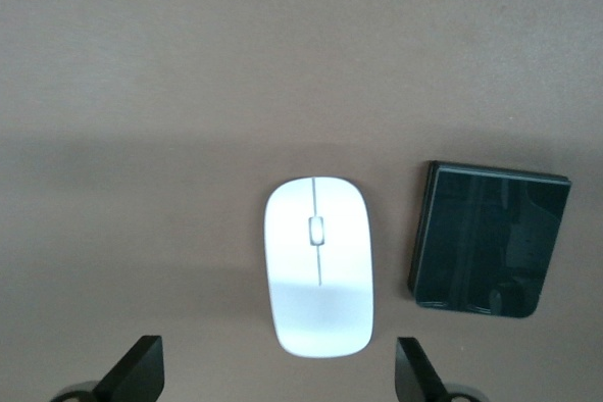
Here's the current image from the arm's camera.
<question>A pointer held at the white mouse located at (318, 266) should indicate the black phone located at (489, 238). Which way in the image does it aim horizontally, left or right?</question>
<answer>Right</answer>
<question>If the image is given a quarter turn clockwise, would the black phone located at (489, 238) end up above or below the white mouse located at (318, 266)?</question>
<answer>Below</answer>
